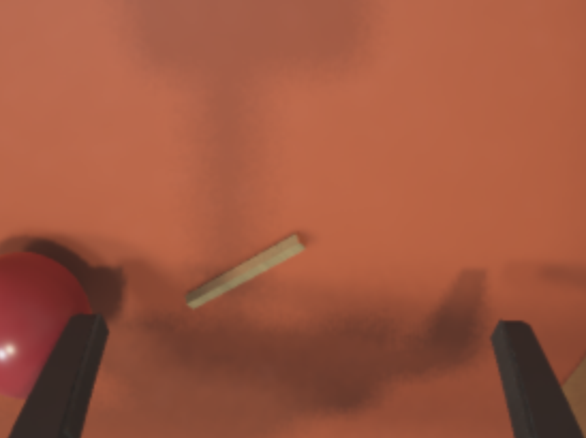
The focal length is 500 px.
Is the surface at x=214, y=225 more than 16cm from where the picture was taken? Format: JSON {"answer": false}
Is the surface at x=574, y=246 more than 20cm from where the picture was taken? Format: JSON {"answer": false}
Is the ball at x=13, y=319 more than 4.5cm from where the picture was taken? Format: JSON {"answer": true}
Is the surface at x=161, y=315 more than 20cm from where the picture was taken? Format: JSON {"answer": false}
Is the surface at x=174, y=289 more than 20cm from where the picture was taken? Format: JSON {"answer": false}
Is the surface at x=255, y=351 more than 40cm from where the picture was taken? Format: JSON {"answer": false}
